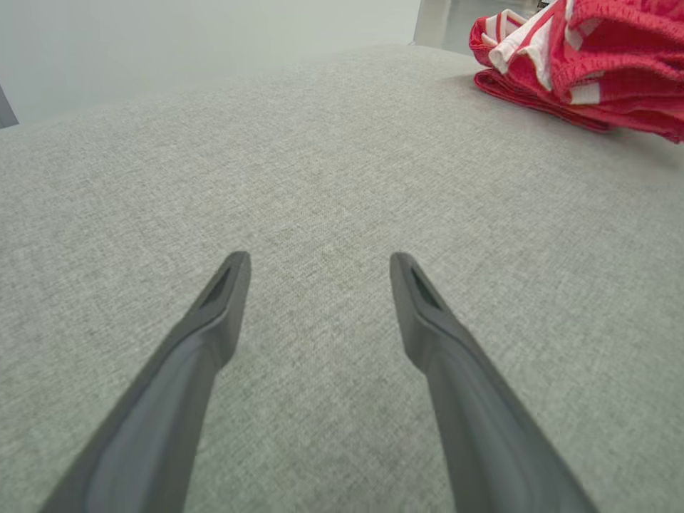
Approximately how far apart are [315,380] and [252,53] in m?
0.700

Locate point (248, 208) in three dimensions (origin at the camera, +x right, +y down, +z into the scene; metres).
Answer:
(-0.043, -0.023, 0.158)

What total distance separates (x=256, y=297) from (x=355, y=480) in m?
0.064

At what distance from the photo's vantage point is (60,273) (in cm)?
11.9

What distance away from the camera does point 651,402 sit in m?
0.126

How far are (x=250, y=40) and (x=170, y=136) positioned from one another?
53.6 centimetres

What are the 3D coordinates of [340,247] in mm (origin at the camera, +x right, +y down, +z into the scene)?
(0, -4, 148)

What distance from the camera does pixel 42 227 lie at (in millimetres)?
134

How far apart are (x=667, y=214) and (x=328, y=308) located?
8.54 inches

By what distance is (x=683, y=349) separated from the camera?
0.475ft

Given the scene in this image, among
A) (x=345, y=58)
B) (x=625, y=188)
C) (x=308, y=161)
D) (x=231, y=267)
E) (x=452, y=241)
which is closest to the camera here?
(x=231, y=267)

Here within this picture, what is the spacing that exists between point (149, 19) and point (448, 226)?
576mm

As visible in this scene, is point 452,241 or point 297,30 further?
point 297,30

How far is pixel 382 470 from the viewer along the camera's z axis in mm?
94

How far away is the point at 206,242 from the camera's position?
0.458 feet

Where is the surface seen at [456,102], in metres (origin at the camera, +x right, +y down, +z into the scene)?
(0.095, -0.128, 0.289)

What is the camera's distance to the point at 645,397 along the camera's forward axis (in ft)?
0.415

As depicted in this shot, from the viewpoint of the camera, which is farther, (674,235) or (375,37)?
(375,37)

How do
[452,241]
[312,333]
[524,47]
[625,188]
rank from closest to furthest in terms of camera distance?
[312,333], [452,241], [625,188], [524,47]

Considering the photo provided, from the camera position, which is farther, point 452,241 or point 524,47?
point 524,47

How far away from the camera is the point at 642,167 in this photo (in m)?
0.249

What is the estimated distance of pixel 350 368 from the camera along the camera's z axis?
0.112 m

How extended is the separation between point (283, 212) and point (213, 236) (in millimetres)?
34
